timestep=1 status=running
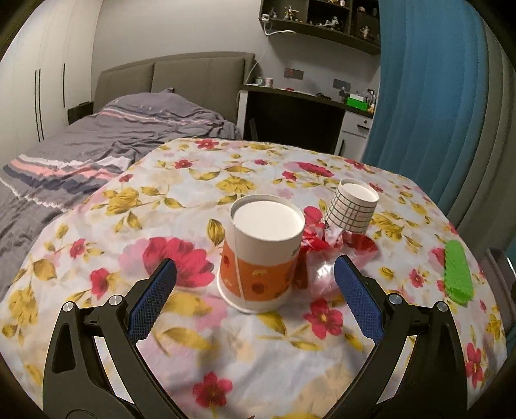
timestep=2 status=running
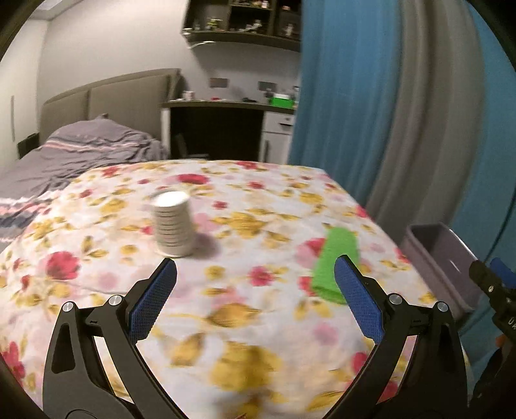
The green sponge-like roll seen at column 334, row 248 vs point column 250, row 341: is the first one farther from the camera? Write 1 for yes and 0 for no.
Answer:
1
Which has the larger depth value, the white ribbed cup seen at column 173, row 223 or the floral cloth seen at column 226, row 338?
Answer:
The white ribbed cup, I'd say.
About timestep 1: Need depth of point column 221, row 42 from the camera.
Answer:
130.5 cm or so.
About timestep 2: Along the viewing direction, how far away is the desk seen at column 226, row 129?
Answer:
I'd estimate 141.1 cm.
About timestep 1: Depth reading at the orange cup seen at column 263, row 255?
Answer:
Roughly 12.3 cm.
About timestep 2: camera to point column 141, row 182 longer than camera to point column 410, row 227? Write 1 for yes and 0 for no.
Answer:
1
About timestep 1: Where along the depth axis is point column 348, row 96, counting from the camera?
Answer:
139.4 cm, roughly.
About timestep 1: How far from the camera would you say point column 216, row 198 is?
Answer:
The camera is 28.4 cm from point column 216, row 198.
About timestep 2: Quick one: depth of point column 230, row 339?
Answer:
Approximately 15.9 cm.
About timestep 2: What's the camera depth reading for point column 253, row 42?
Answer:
Close to 129.9 cm.
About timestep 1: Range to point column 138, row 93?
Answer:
About 125.8 cm.
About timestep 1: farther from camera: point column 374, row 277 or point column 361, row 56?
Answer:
Point column 361, row 56, it's more distant.
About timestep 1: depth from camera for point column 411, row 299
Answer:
I'd say 16.1 cm.
